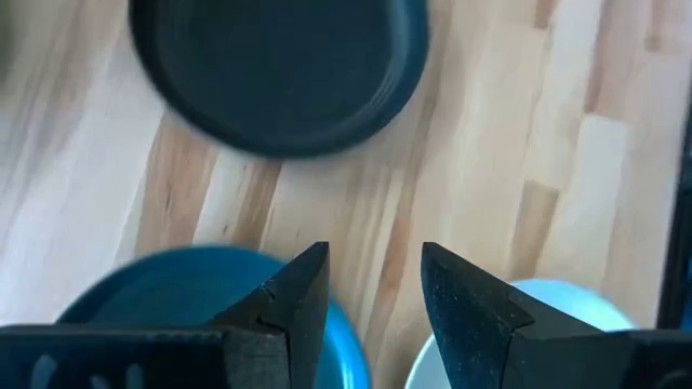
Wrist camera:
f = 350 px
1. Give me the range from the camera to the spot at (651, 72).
30 centimeters.
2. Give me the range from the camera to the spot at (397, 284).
25 centimeters.
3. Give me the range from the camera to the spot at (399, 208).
26 centimeters.
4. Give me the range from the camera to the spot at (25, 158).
23 centimeters.
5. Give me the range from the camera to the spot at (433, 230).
26 centimeters.
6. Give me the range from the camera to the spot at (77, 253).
23 centimeters.
